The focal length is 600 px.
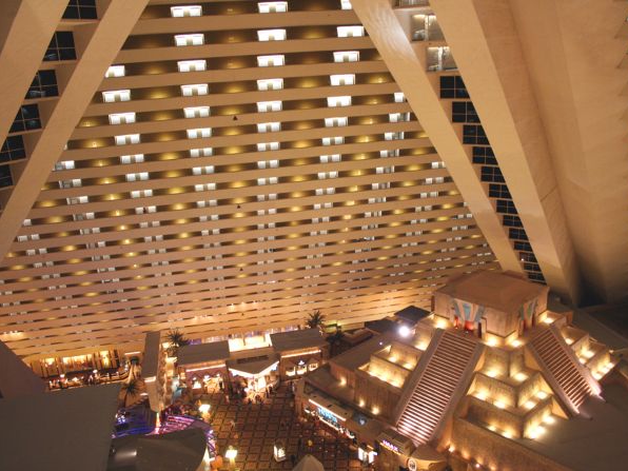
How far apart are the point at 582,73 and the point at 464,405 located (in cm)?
1613

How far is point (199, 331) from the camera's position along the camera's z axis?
42.1 meters

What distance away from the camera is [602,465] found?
2490cm

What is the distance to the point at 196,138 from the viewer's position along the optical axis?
33198 mm

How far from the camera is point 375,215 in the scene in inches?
1522

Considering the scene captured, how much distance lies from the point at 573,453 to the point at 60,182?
2931cm

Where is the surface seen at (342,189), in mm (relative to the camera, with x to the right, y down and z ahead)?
(1797, -2861, 36992)

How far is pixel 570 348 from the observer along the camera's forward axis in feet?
103

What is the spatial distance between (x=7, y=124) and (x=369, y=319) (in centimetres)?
2974

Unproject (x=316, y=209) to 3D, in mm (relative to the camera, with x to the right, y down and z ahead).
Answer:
(175, -1651, 37639)

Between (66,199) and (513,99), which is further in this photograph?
(66,199)

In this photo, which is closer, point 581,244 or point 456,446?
point 456,446

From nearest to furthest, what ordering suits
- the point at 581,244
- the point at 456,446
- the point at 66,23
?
the point at 66,23, the point at 456,446, the point at 581,244

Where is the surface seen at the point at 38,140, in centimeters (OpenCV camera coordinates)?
(-1213, -418, 2685)

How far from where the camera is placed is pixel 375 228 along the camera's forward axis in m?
39.3

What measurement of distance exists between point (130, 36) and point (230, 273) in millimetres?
15954

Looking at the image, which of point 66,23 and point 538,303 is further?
point 538,303

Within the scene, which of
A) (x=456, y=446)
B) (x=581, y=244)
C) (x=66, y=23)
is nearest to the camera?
(x=66, y=23)

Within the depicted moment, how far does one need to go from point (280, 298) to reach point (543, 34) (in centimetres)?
2462

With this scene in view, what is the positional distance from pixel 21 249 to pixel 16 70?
61.9 feet

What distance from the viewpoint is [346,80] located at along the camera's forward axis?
33.0 m

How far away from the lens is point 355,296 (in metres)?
42.8

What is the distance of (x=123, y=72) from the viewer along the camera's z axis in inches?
1210
